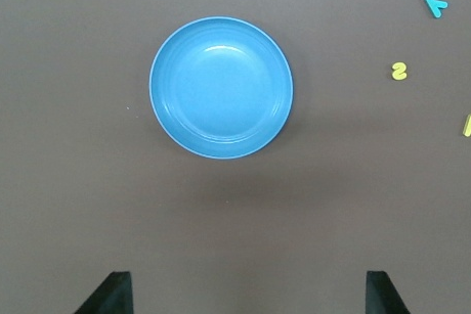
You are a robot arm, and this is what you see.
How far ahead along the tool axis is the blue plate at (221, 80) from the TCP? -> 40.6 cm
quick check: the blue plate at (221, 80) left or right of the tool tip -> left
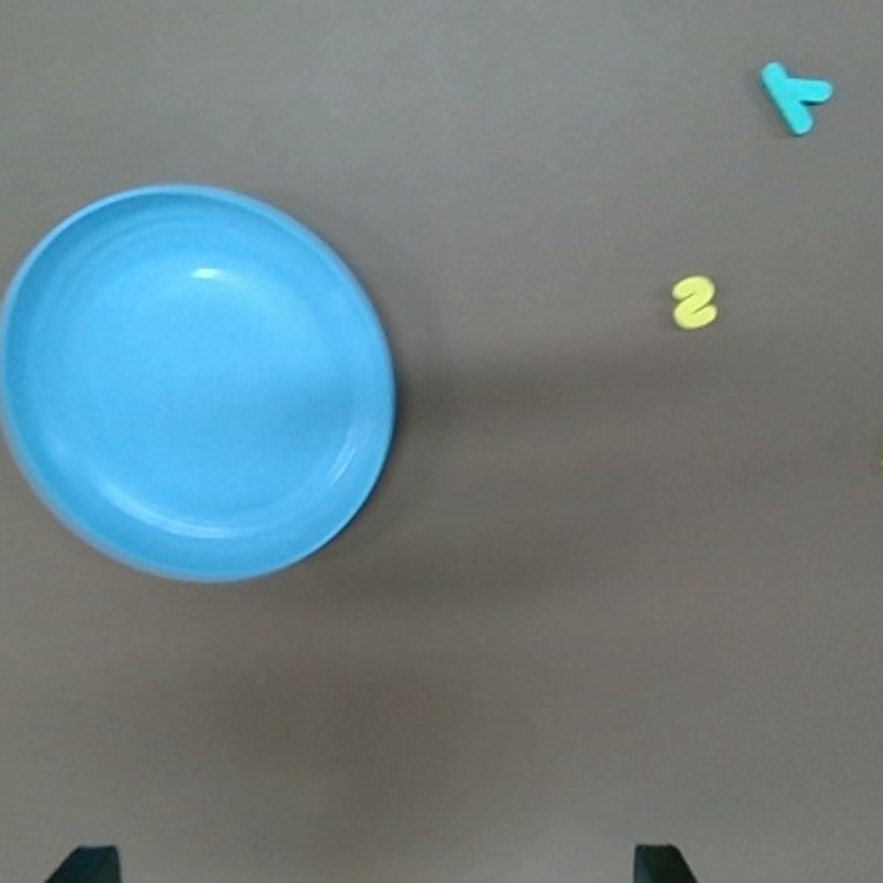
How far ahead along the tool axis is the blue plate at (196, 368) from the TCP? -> 29.1 cm
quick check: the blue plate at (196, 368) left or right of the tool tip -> left
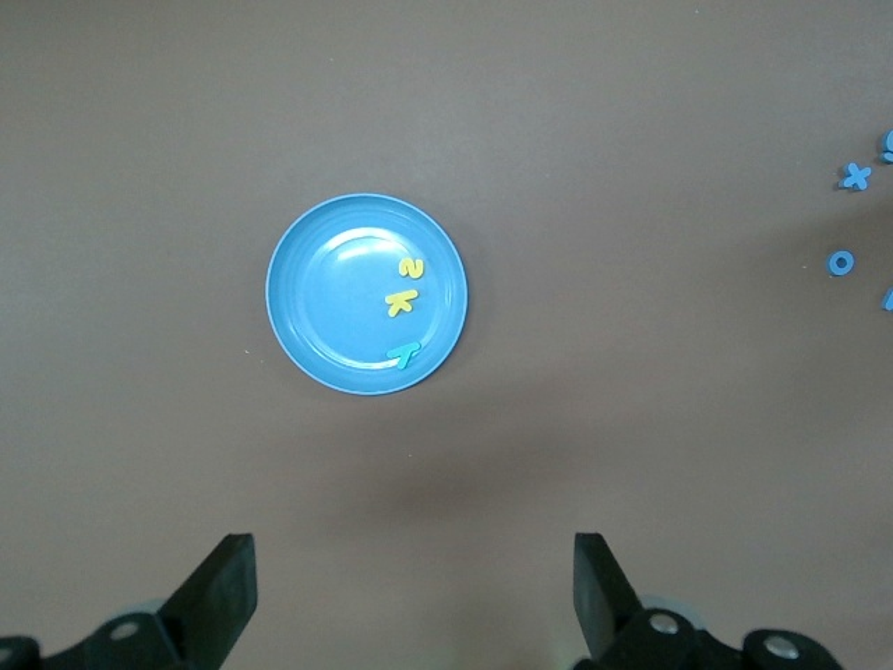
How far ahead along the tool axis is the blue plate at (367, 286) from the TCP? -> 39.1 cm
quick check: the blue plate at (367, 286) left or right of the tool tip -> left
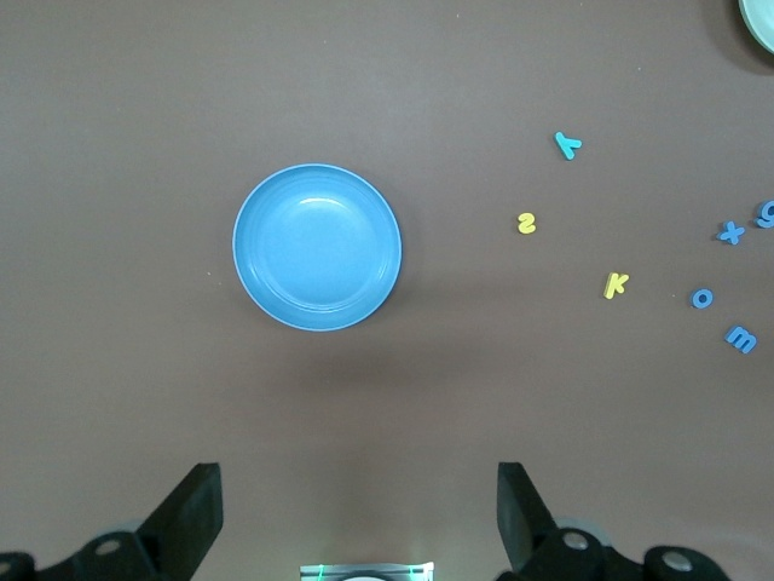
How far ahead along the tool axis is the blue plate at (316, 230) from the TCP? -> 40.9 cm
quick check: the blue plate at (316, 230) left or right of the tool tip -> left
